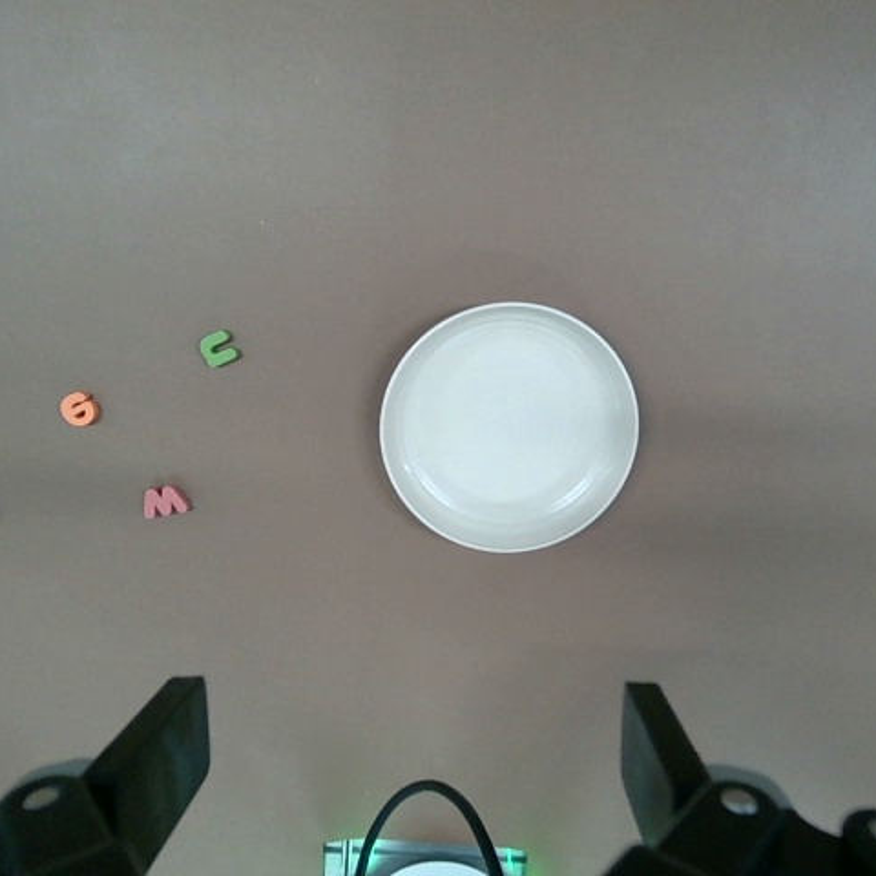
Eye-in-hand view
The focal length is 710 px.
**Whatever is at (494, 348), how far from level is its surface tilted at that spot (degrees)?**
5 degrees.

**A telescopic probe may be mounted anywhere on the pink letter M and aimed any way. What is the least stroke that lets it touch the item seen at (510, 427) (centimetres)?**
16.6 centimetres.

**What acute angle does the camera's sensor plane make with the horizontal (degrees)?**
16 degrees.

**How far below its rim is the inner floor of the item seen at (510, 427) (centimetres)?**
1.9 centimetres.

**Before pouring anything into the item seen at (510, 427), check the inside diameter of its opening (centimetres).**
18.8 centimetres.

